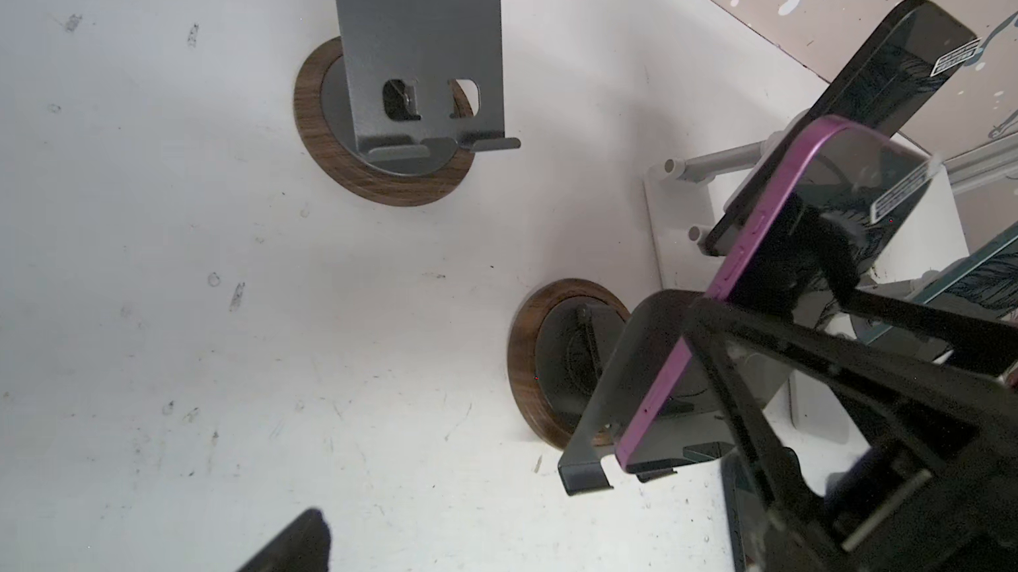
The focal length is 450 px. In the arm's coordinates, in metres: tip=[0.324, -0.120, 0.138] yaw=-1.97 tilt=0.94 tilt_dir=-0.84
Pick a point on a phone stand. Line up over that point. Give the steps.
Phone stand: at (602, 381)
Going straight down, the gripper lands at: (396, 485)
Error right in the picture ≈ 0.066 m
Error up in the picture ≈ 0.039 m
Picture right, in the arm's axes = (cos(yaw), sin(yaw)) = (cos(-1.97), sin(-1.97)) = (-0.389, -0.921)
Picture up, in the arm's axes = (-sin(yaw), cos(yaw)) = (0.921, -0.389)
Move = error right × picture right + error up × picture up = 0.066 × (-0.389, -0.921) + 0.039 × (0.921, -0.389) = (0.010, -0.076) m
Goal = tip + move = (0.324, -0.120) + (0.010, -0.076) = (0.334, -0.196) m
Length of the move = √(0.010² + (-0.076)²) = 0.077 m
Lined up before moving (within 0.02 m)? 0.077 ≥ 0.02, so no
